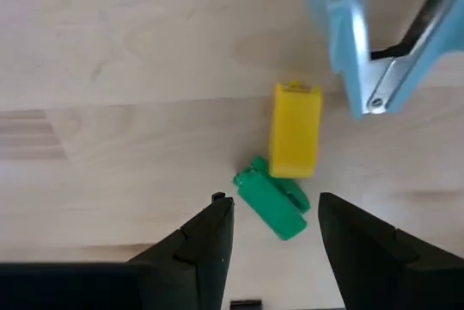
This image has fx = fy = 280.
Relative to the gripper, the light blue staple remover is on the right.
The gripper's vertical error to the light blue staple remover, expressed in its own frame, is 6.4 centimetres up.
